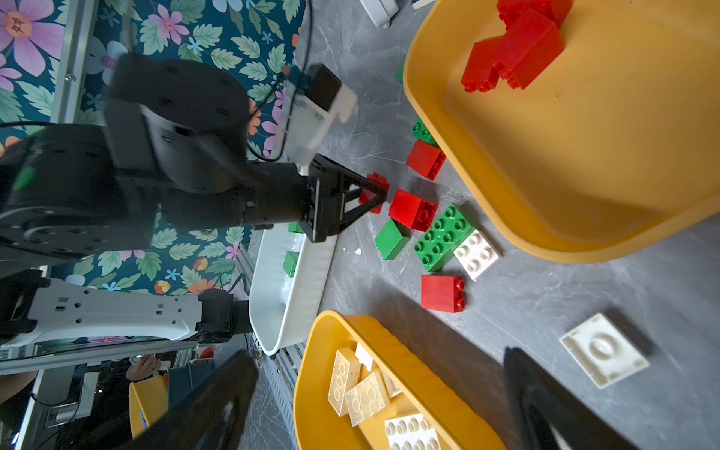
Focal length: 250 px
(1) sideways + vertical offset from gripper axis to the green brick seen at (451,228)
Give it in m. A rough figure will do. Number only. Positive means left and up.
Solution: -0.08, -0.03
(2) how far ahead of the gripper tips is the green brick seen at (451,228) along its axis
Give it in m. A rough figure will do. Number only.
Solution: 0.15
